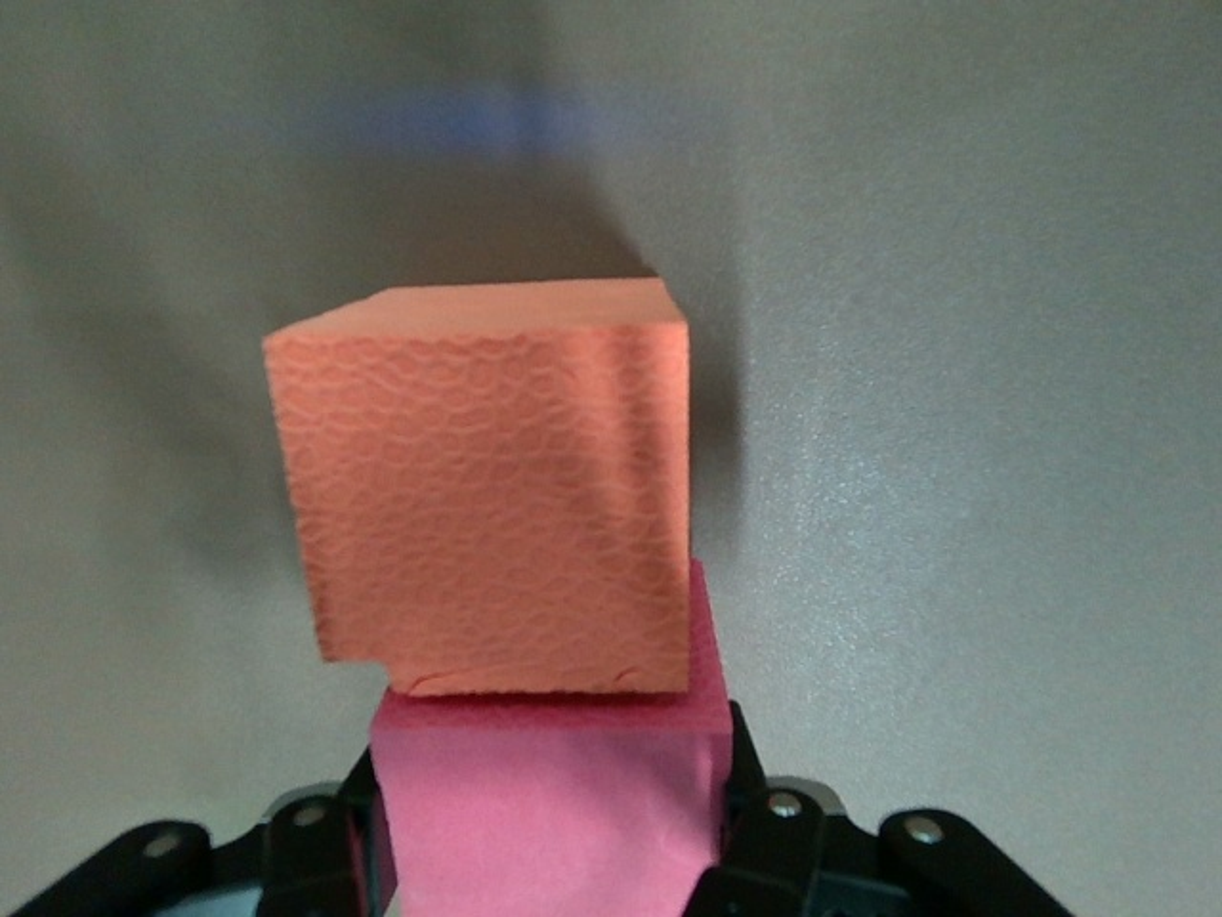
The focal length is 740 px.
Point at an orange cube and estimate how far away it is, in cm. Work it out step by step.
Pixel: (485, 438)
Edges: (291, 494), (688, 484)
Size in pixels = √((688 - 291)² + (494 - 484)²) = 397 px
Physical size ≈ 5.8 cm
Distance from the camera = focal length · physical size / size in pixels = 740 · 5.8 / 397 = 10.8 cm
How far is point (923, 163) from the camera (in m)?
0.15
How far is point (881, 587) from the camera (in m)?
0.18
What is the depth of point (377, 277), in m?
0.16
